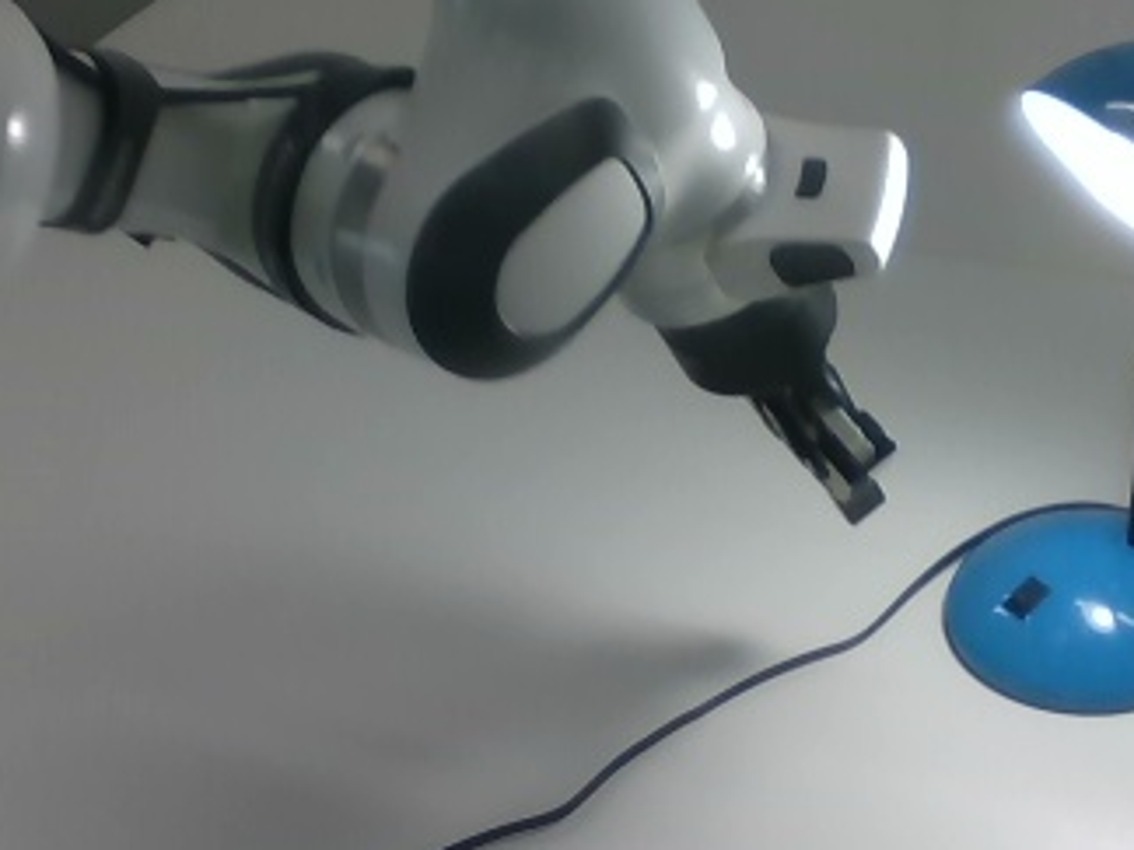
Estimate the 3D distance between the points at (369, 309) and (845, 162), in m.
0.200
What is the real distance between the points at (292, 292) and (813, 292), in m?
0.215
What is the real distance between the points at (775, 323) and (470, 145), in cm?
18.1
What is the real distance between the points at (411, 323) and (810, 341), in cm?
20.4
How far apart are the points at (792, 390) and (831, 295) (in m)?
0.043
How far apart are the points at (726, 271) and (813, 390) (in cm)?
9.1
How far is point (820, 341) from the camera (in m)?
0.886
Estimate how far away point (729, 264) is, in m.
0.826
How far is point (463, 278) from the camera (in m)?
0.735
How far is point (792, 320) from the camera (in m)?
0.872
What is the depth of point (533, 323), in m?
0.753
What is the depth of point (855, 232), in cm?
81.1
